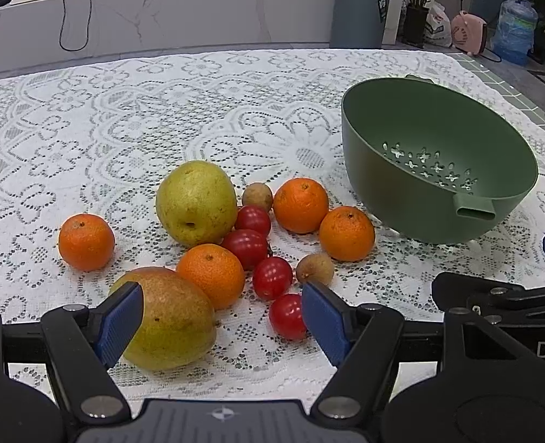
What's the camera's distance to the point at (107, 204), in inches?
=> about 13.5 inches
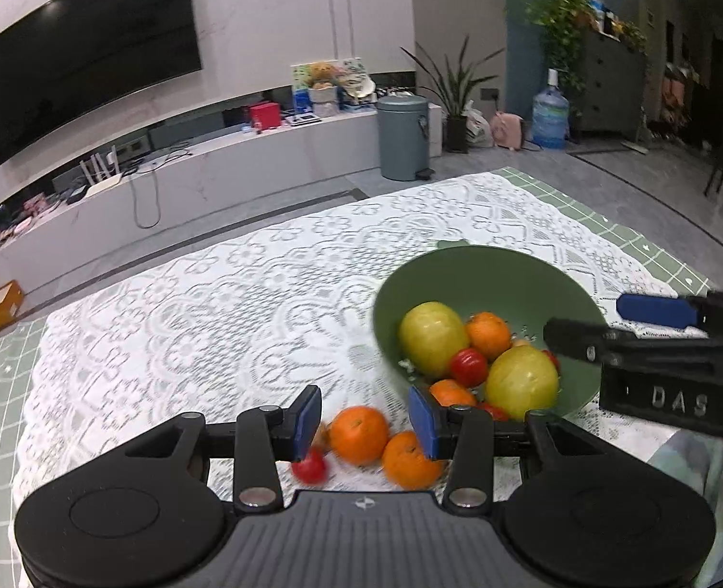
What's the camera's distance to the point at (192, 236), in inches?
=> about 57.1 inches
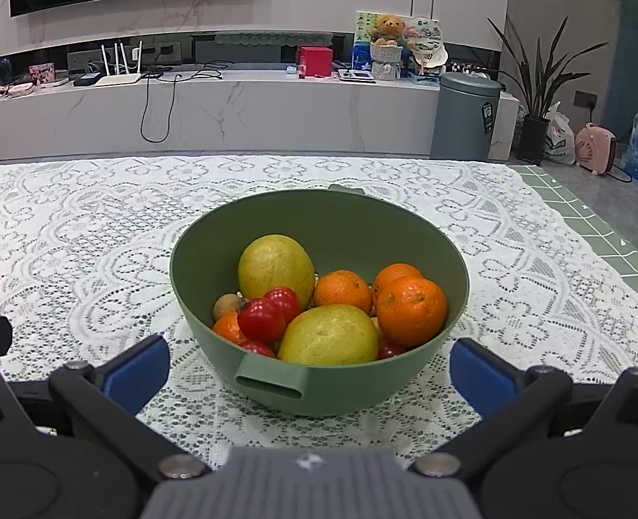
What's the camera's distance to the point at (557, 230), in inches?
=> about 19.6 inches
